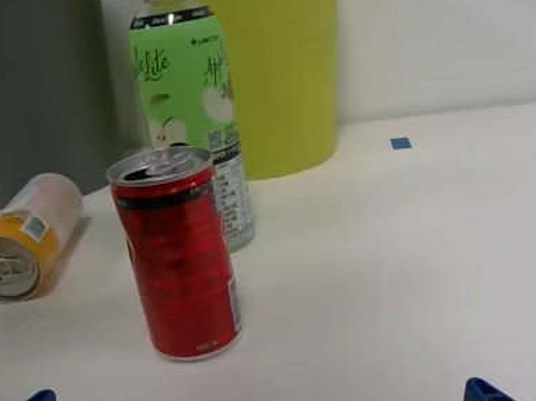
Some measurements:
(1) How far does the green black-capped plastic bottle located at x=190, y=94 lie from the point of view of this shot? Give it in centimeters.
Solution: I'd say 35 centimeters.
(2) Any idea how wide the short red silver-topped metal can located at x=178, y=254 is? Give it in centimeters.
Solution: My estimate is 5 centimeters.
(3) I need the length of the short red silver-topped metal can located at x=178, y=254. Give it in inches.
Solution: About 4 inches.
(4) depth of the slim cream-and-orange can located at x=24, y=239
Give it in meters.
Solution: Roughly 0.37 meters.
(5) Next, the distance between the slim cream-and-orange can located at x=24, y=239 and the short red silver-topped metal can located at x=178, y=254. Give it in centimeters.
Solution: 16 centimeters
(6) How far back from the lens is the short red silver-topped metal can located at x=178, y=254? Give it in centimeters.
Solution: 27 centimeters.
